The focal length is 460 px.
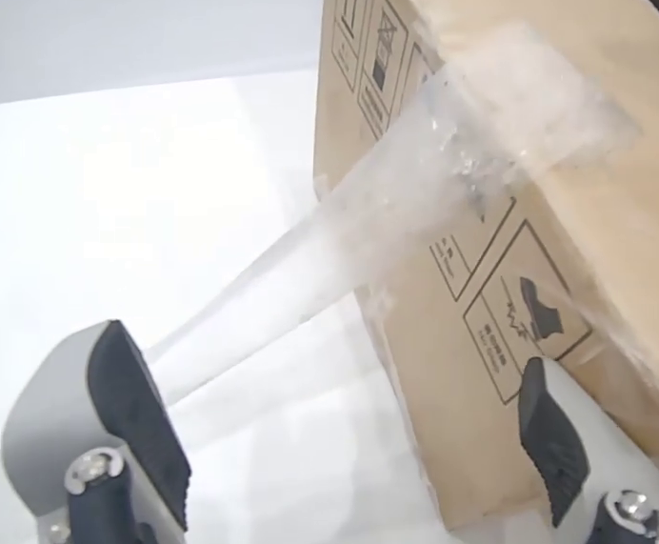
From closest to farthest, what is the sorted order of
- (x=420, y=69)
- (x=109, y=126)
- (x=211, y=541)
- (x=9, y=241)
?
(x=420, y=69) → (x=211, y=541) → (x=9, y=241) → (x=109, y=126)

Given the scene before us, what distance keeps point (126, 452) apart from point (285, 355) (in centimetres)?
17.1

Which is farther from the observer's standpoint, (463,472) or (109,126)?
(109,126)

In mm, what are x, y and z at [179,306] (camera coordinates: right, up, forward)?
(-86, -20, 265)

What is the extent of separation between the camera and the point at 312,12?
5.509ft

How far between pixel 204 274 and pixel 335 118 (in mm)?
117

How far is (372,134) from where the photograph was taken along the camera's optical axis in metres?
0.199

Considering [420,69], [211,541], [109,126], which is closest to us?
[420,69]

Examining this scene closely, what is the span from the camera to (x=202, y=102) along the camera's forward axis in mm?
373

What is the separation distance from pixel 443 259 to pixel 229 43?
1581 mm

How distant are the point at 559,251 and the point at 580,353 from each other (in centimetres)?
2.5

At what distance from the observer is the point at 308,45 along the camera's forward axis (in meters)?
1.562

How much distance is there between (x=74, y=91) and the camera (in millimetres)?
1332

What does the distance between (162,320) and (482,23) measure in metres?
0.208

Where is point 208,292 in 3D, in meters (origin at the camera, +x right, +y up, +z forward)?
(-0.071, -0.012, 0.272)

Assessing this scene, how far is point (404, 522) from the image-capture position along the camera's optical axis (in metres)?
0.202

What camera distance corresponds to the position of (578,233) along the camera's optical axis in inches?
3.94

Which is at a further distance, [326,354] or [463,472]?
[326,354]

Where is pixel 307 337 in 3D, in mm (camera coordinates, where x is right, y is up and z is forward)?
(-12, -38, 258)

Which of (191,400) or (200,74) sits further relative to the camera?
(200,74)

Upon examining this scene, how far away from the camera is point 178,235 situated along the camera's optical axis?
0.969ft

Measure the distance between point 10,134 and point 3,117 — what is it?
0.065 feet

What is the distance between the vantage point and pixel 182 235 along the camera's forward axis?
0.970 feet
